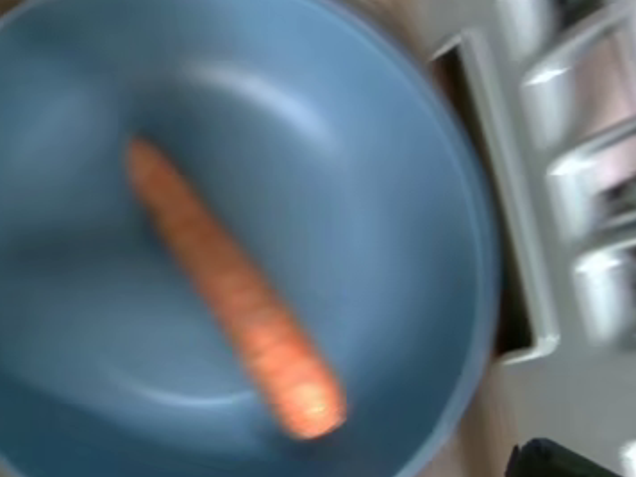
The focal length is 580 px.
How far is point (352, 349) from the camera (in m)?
0.237
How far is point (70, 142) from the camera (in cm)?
22.8
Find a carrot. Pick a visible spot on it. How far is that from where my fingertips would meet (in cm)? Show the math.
Where the fingertips would meet: pixel (231, 473), depth ≈ 9.5 cm
Carrot: pixel (286, 365), depth ≈ 20.7 cm
Forward = object depth − fingertip depth = 20.7 − 9.5 = 11.2 cm
Right of the fingertips ≈ 1.9 cm
Down from the fingertips ≈ 0.1 cm
Distance = √(forward² + right² + down²) = √(11.2² + 1.9² + 0.1²) = 11.4 cm
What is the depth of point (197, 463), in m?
0.205
